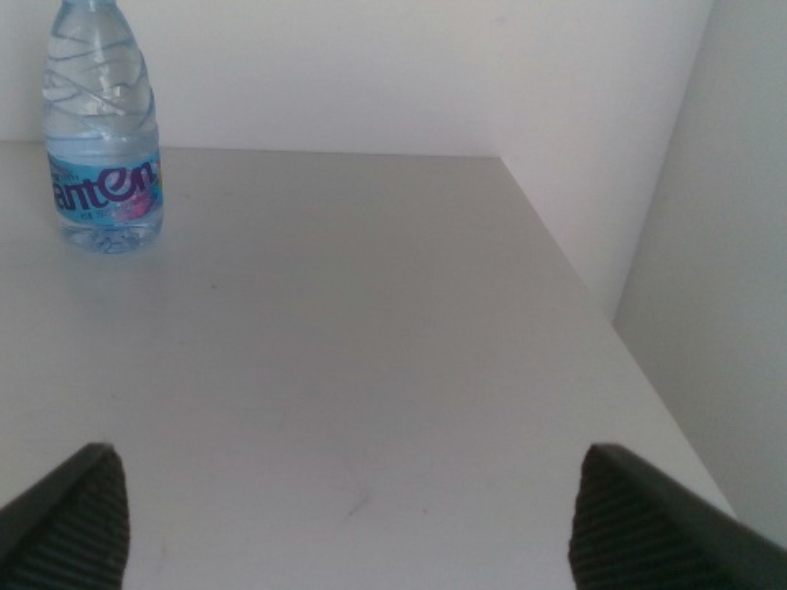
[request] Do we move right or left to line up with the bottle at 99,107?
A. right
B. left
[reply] B.
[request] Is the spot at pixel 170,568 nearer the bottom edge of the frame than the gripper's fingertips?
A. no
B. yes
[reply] B.
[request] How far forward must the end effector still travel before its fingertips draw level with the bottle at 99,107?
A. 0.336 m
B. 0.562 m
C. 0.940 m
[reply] A.
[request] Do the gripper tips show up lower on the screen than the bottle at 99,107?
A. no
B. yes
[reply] B.
